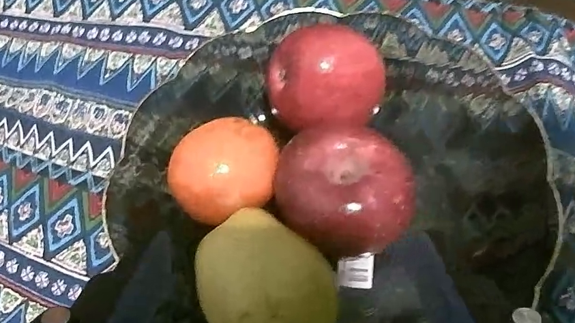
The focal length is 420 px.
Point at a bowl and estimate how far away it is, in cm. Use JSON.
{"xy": [475, 150], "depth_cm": 24.6}
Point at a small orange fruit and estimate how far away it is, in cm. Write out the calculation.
Pixel: (222, 169)
Opposite edges: (170, 190), (278, 147)
Size in the image = sqrt((278 - 170)^2 + (190 - 147)^2) = 116 px
True size: about 6.3 cm
Distance from the camera = focal length * true size / size in the image = 420 * 6.3 / 116 = 22.8 cm
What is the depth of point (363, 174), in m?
0.196
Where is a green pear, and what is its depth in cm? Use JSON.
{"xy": [267, 289], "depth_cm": 16.6}
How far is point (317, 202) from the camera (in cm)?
19.0
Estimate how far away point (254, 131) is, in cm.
22.7
